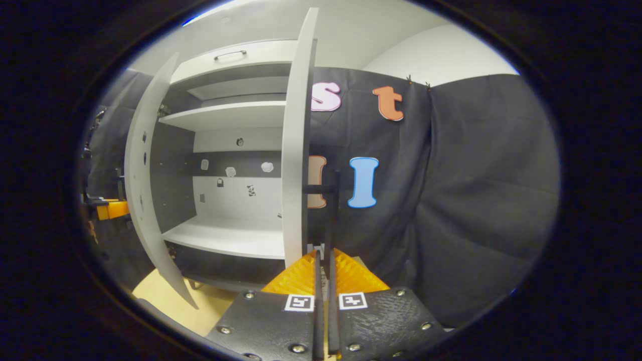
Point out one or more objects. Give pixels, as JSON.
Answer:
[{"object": "shoe cabinet", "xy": [235, 60]}]

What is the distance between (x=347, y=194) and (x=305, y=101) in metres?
0.722

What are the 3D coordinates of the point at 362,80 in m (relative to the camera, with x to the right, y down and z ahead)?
(0.229, -0.655, 0.696)

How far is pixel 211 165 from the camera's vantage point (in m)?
0.544

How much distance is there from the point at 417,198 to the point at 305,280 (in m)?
0.877

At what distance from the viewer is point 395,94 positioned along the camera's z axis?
695 millimetres

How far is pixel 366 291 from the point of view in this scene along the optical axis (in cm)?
7.2

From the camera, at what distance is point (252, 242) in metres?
0.472

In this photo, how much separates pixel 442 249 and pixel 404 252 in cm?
31.0

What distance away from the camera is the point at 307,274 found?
95 mm

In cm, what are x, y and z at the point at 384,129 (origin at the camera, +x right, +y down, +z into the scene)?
(33.2, -32.5, 74.2)

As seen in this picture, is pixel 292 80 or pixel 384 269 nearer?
pixel 292 80

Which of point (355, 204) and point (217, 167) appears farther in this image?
point (355, 204)

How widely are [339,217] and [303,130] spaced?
2.515 ft

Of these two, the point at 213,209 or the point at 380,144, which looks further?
the point at 380,144

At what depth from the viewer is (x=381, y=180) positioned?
78.5cm

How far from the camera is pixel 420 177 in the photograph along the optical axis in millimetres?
749

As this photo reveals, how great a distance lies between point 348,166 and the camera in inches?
30.42
